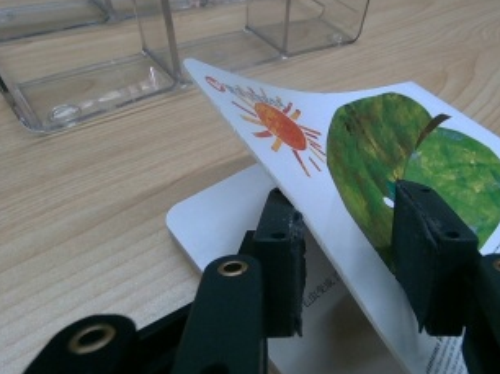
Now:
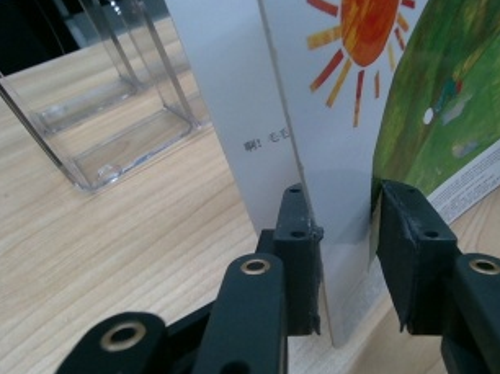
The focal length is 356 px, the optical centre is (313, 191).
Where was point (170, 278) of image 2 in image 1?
[135, 260]
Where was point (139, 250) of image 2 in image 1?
[98, 219]
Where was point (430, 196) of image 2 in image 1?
hidden
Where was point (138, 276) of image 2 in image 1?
[94, 251]
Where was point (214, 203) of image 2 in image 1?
[194, 180]
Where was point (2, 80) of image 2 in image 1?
out of view
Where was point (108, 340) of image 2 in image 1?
on the gripper
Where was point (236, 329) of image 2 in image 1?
on the gripper
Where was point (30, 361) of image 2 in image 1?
out of view
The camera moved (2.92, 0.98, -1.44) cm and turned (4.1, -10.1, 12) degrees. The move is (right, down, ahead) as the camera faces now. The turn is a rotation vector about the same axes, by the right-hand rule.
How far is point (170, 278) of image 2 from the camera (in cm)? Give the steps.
Match in image 1: (135, 260)
Lens distortion: small
Without the rotation = (135, 260) rotated by (-4.1, 10.1, -12) degrees = (224, 309)
Parallax in x = 224 - 170 = 54 px
Pixels from centre = 224 - 313 = -89 px
Depth = (focal length × move right - pixels from centre × move ahead) / parallax = (356 × 2.92 - (-89) × (-1.44)) / 54 = (1039.52 - 128.16) / 54 = 911.36 / 54 = 16.9 cm
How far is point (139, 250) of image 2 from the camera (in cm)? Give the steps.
Match in image 1: (98, 219)
Lens distortion: small
Without the rotation = (98, 219) rotated by (-4.1, 10.1, -12) degrees = (186, 276)
Parallax in x = 186 - 139 = 47 px
Pixels from centre = 186 - 313 = -127 px
Depth = (focal length × move right - pixels from centre × move ahead) / parallax = (356 × 2.92 - (-127) × (-1.44)) / 47 = (1039.52 - 182.88) / 47 = 856.64 / 47 = 18.2 cm
